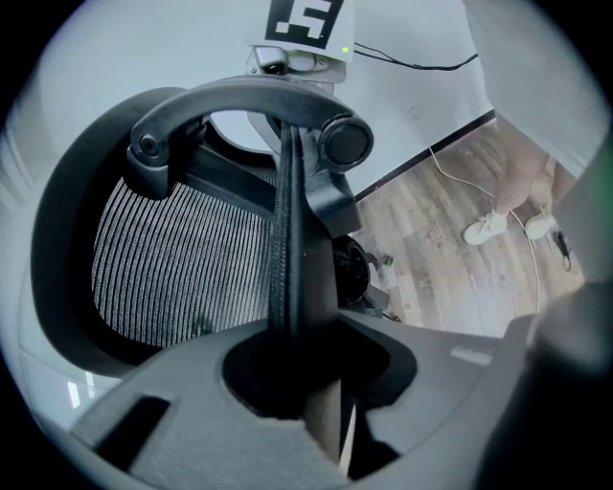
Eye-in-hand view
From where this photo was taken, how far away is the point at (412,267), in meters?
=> Somewhere near 0.82 m.
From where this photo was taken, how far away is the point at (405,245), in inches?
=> It's about 35 in away.
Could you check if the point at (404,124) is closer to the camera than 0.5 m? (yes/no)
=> no
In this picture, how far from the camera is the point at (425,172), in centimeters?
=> That's 82 cm.
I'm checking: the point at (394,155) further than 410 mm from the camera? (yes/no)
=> yes
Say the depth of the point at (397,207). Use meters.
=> About 0.98 m.
